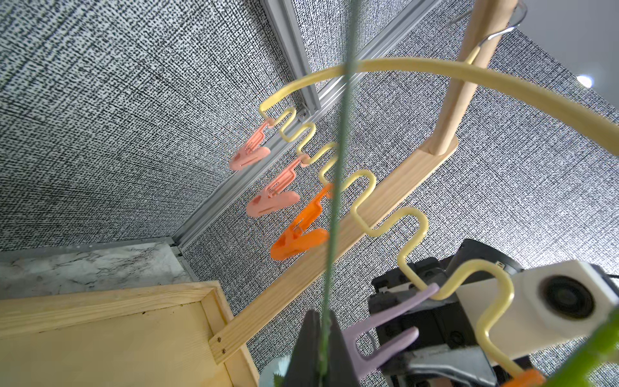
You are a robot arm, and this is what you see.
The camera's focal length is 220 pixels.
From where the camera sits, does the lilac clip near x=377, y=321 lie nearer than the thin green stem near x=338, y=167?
no
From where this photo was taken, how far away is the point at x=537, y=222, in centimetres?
about 46.1 cm
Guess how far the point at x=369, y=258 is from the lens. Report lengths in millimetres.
about 505 mm
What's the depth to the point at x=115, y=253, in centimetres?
about 37.5 cm
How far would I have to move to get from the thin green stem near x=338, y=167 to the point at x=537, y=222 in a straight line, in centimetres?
about 61.5 cm
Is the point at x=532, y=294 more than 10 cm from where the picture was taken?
yes
